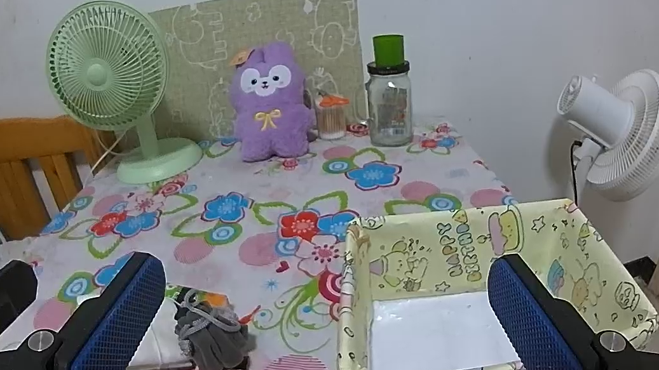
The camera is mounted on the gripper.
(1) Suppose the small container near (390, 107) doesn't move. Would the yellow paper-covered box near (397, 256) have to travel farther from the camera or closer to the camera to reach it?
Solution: farther
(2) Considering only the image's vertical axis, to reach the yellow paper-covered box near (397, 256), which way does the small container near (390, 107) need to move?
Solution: down
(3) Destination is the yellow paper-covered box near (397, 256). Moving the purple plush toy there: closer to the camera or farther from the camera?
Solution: closer
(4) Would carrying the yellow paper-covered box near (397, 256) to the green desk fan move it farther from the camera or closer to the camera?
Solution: farther
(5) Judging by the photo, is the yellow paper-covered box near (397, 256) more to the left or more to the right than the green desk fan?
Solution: right
